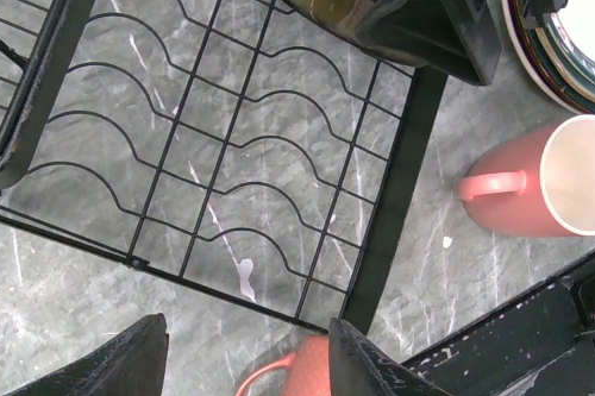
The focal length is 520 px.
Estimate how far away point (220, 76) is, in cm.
38.5
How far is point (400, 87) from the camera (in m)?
0.424
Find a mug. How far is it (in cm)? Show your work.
Location: (575, 167)
Endpoints: (546, 126), (546, 236)
Apparent size = 236 - 126 = 110 px
True size ≈ 7.5 cm
Distance from the camera = focal length · true size / apparent size = 520 · 7.5 / 110 = 35.5 cm
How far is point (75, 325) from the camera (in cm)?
36.0
